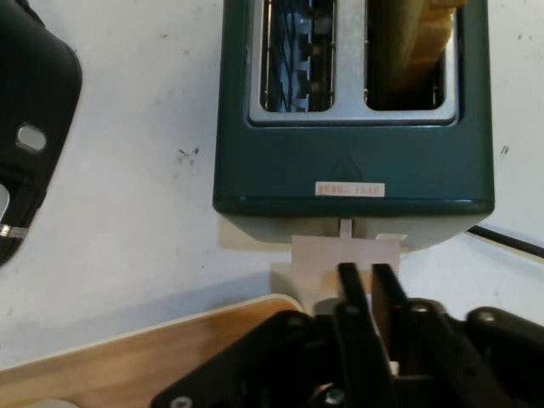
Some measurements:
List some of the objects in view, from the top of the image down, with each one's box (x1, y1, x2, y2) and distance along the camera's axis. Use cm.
1. bread slice: [371, 0, 467, 109], 23.0 cm
2. green toaster: [213, 0, 495, 247], 23.4 cm
3. wooden tray: [0, 296, 298, 408], 38.4 cm

